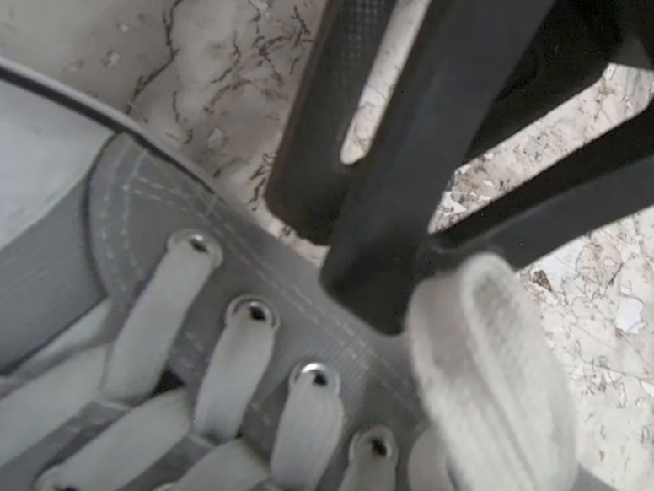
Report the depth value at point (81, 209). In centimetres, please.
11.7 centimeters
Report the depth value at point (195, 41). In centimetres, please.
17.7 centimeters
Report the depth value at point (74, 365). In centimetres, please.
11.0 centimeters
Report the depth value at point (157, 127). In centimetres, please.
16.8 centimeters
Report the depth value at point (242, 8). In centimetres, please.
18.4 centimeters
Report the depth value at point (616, 203). In centimetres, please.
7.8 centimeters
From the camera, how far is point (53, 150), in centimetres?
11.9 centimeters
